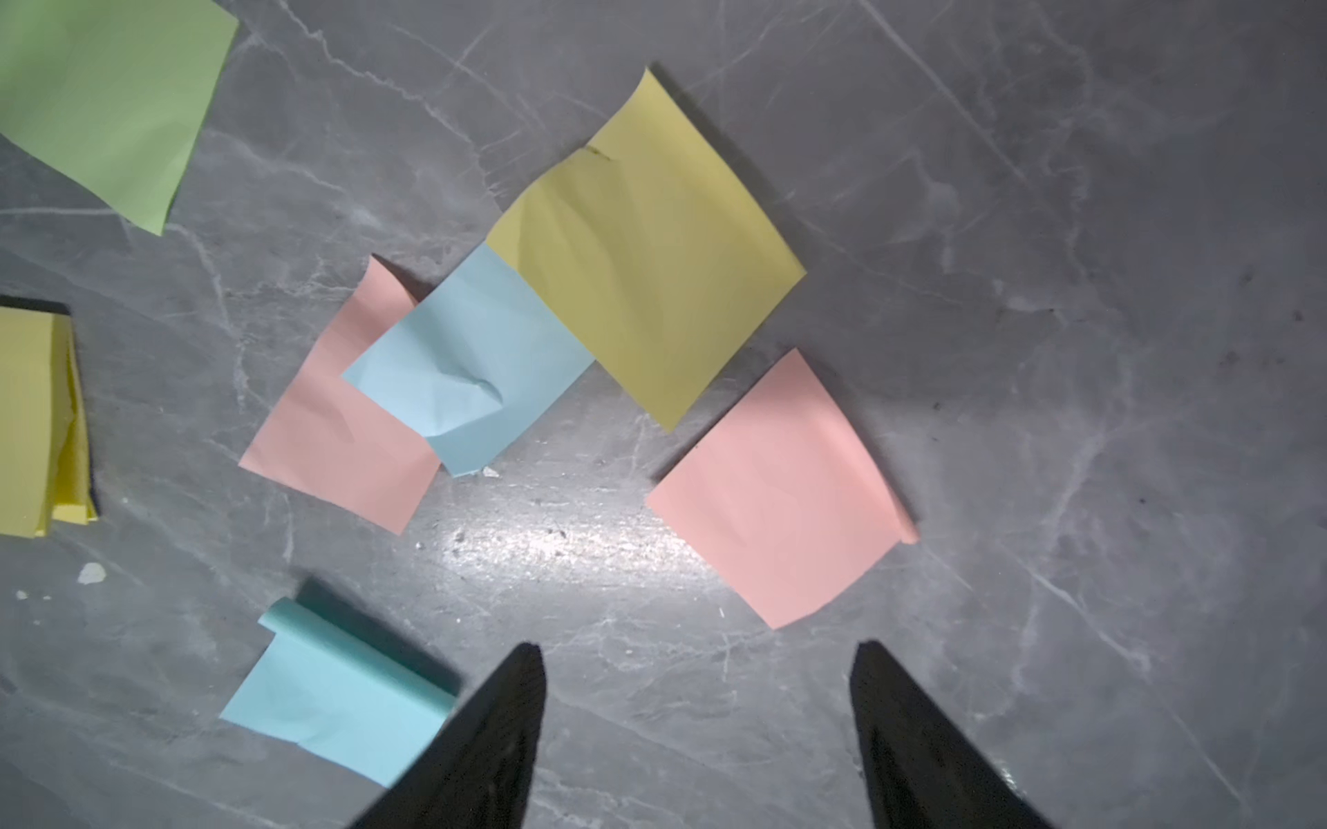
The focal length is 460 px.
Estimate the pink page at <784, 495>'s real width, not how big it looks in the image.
7.0 cm.
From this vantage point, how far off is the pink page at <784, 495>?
16.8 cm.
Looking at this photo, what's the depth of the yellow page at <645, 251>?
14.9 cm.
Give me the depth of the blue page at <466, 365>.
15.7 cm.
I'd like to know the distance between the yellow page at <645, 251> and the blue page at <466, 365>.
7.1 cm.
